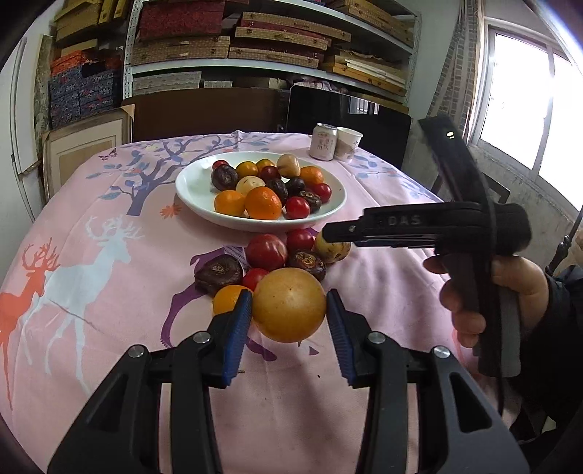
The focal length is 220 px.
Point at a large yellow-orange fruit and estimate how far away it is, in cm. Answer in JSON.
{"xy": [289, 305], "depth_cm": 10.9}
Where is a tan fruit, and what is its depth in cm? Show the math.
Position in the image: (331, 251)
Edge pixels: (314, 242), (345, 257)
Apparent size = √((345 - 314)² + (257 - 242)²) = 34 px
Actual size ≈ 3.8 cm
Distance from the camera = focal length · actual size / apparent size = 220 · 3.8 / 34 = 24.6 cm
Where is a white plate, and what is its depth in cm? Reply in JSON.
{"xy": [189, 182], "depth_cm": 31.0}
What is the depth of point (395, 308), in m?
0.208
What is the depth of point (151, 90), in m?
0.839
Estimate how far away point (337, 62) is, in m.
1.019
